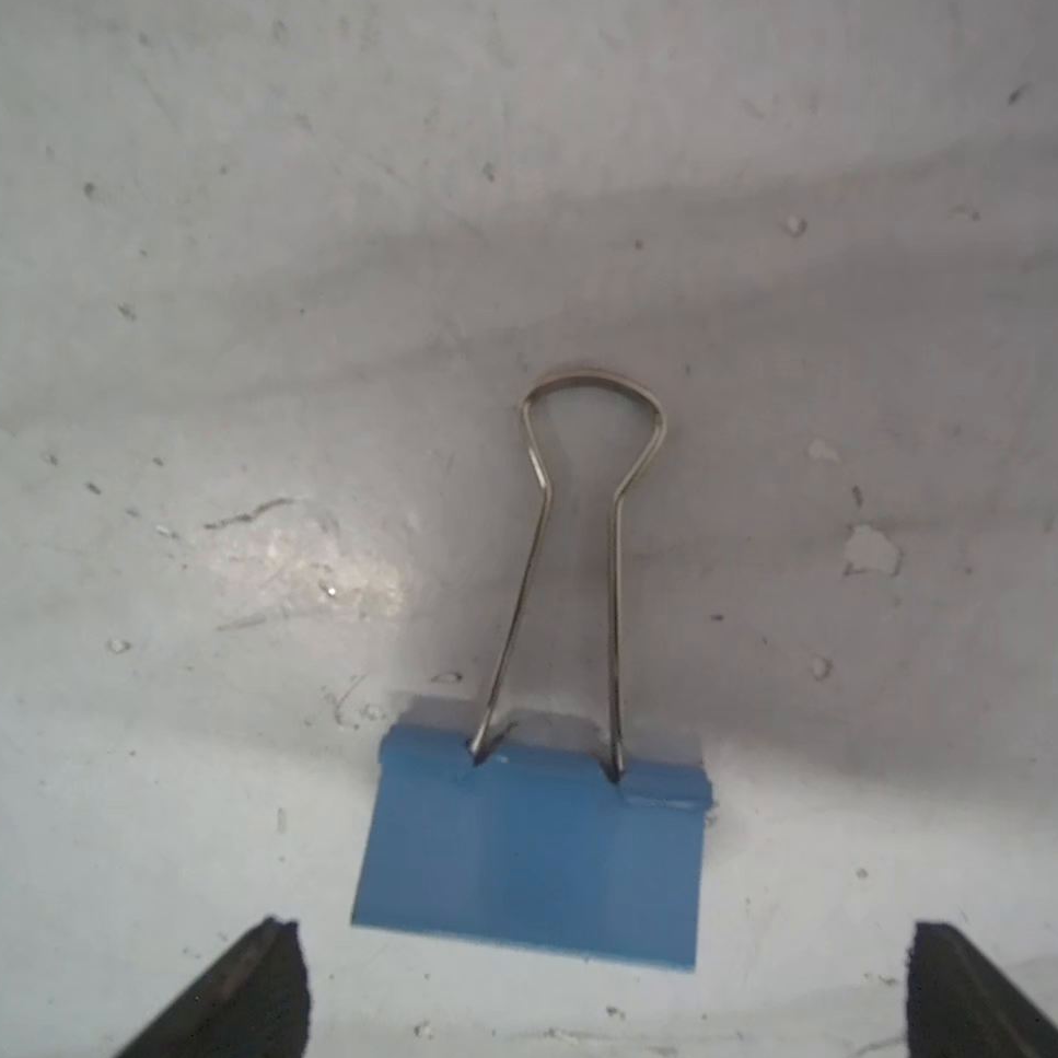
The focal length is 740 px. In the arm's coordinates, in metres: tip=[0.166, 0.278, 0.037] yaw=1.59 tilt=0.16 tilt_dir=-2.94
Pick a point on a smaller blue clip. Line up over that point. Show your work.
Smaller blue clip: pixel (532, 855)
Where the gripper would land: (616, 886)
Error right in the image ≈ -0.013 m
Error up in the image ≈ 0.003 m
Image right, in the arm's axes = (cos(yaw), sin(yaw)) = (cos(1.59), sin(1.59)) = (-0.019, 1.000)
Image up, in the arm's axes = (-sin(yaw), cos(yaw)) = (-1.000, -0.019)
Move = error right · image right + error up · image up = -0.013 · (-0.019, 1.000) + 0.003 · (-1.000, -0.019) = (-0.003, -0.013) m
Goal = tip + move = (0.166, 0.278) + (-0.003, -0.013) = (0.163, 0.265) m
Distance to move = √((-0.003)² + (-0.013)²) = 0.013 m
Lined up before moving (within 0.02 m)? 0.013 < 0.02, so yes
